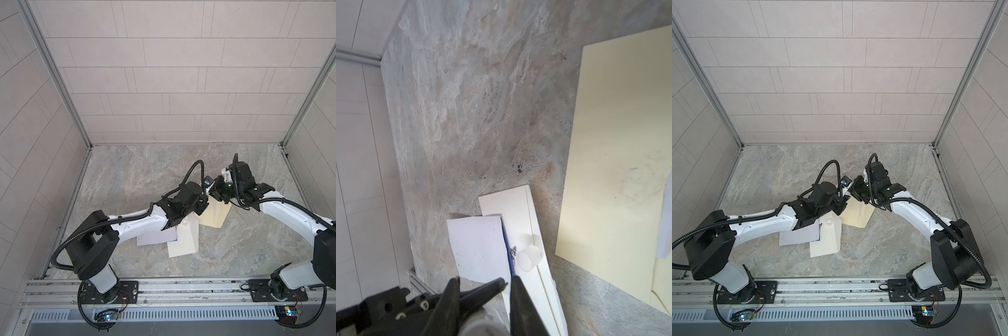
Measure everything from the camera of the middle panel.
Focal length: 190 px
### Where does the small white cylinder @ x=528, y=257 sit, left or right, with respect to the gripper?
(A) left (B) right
(B)

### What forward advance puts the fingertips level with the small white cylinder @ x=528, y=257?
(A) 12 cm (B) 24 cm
(A)

